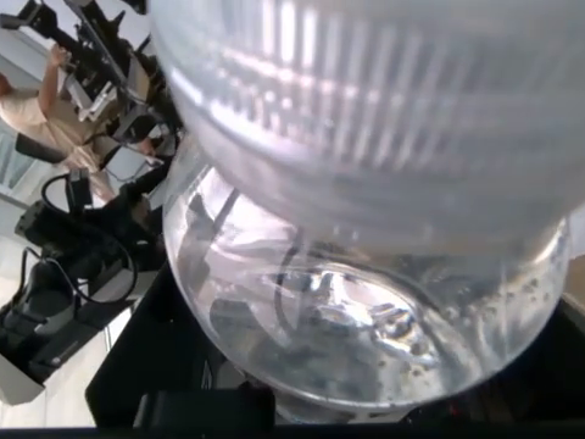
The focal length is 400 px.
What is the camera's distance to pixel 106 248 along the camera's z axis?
0.529 m

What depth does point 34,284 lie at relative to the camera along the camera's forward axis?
524 mm

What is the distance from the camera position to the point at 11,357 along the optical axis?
0.547m

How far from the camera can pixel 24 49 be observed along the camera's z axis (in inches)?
102.29

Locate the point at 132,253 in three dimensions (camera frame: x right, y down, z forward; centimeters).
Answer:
(-21.8, 4.6, 54.3)

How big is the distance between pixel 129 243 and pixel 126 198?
6.4 centimetres

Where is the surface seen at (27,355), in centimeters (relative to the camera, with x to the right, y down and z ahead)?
(-37.1, 19.1, 55.4)

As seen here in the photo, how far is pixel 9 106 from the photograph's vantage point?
214.0cm

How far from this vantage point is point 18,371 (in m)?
0.547

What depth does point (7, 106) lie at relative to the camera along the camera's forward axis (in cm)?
214.0

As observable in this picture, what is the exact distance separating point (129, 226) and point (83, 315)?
0.470 ft

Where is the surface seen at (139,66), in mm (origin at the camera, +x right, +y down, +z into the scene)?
(-463, -464, 1205)

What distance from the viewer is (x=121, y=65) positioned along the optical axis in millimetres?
1179

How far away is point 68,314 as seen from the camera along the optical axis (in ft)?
1.790
